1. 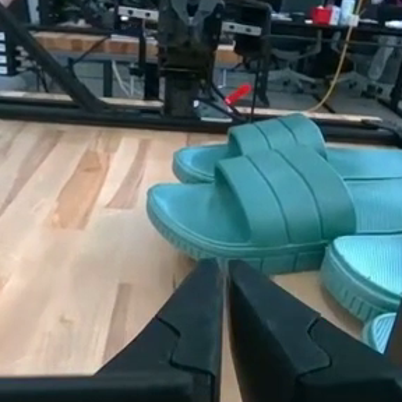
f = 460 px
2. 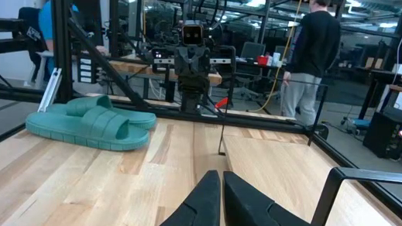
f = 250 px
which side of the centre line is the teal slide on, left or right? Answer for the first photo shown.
Right
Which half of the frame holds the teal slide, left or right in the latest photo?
Left
